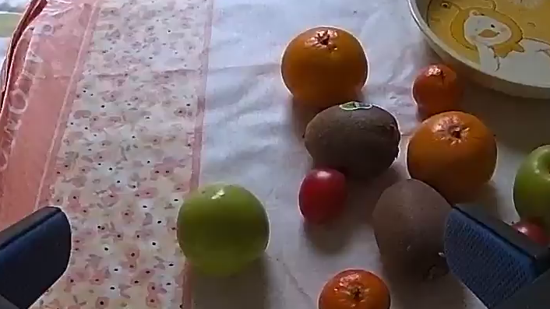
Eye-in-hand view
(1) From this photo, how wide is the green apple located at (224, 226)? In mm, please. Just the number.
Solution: 52
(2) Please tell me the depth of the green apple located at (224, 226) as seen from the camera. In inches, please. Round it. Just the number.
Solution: 13
